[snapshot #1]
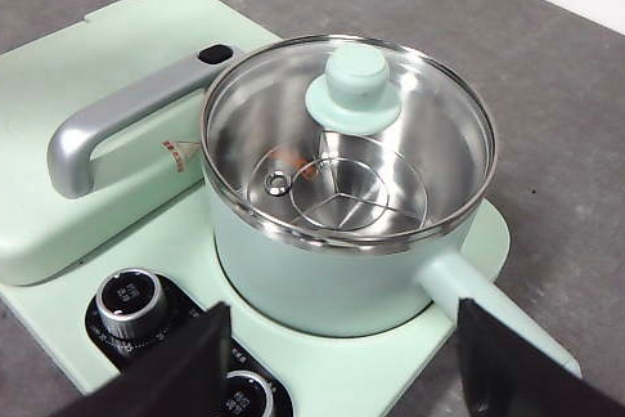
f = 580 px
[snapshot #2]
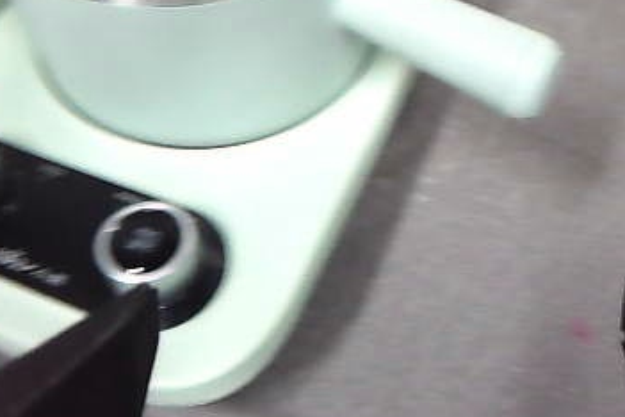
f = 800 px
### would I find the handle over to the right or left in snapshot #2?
right

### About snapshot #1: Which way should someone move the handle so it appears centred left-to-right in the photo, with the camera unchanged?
right

